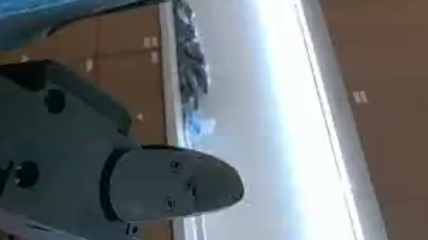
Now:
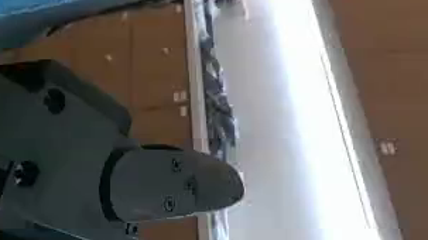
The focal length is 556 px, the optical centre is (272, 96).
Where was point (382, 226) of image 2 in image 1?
[352, 174]
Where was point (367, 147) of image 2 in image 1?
[341, 97]
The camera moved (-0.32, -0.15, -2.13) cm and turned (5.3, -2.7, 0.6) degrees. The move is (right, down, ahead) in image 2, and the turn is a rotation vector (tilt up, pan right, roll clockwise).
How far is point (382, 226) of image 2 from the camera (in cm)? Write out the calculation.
Same point in image 1: (352, 174)
Lens distortion: small
Without the rotation = (352, 174) rotated by (-5.3, 2.7, -0.6) degrees = (382, 227)
Disparity in y = 227 - 226 = 1 px, too small to triangulate
Estimated depth ≈ 190.6 cm
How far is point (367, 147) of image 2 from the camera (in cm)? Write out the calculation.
Same point in image 1: (341, 97)
Lens distortion: small
Without the rotation = (341, 97) rotated by (-5.3, 2.7, -0.6) degrees = (368, 148)
Disparity in x = 368 - 367 = 1 px, too small to triangulate
Estimated depth ≈ 210.2 cm
